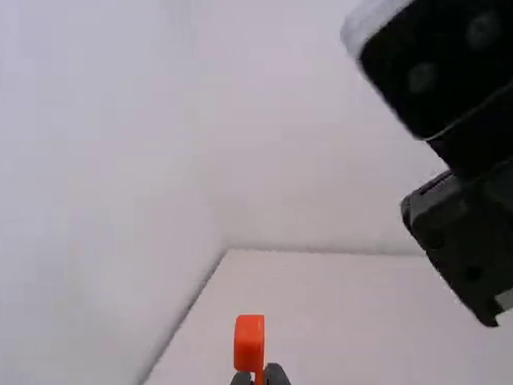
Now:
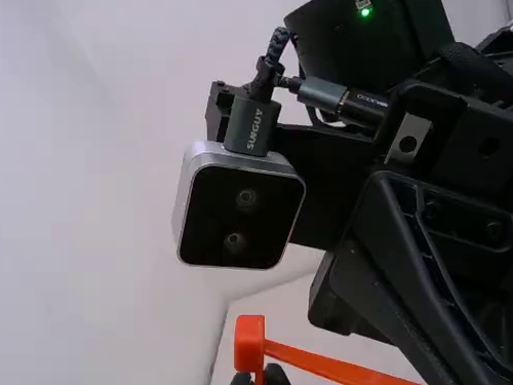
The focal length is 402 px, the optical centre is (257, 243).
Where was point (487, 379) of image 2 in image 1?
on the gripper
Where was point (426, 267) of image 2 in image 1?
moved
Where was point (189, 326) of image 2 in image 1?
[186, 255]
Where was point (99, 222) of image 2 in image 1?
[140, 119]
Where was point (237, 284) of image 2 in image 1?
[244, 234]
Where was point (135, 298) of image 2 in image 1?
[149, 207]
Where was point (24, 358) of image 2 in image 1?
[29, 220]
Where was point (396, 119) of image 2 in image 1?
moved
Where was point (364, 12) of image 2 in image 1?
out of view
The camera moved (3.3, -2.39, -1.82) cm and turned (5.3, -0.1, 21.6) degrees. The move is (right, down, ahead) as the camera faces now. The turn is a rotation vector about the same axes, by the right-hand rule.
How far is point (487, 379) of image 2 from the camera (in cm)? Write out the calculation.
In image 1: it moves with the camera, so can't triangulate
Estimated depth ≈ 8.3 cm
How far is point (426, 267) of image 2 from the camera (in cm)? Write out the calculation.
In image 1: it moved, so can't triangulate
Estimated depth ≈ 10.6 cm
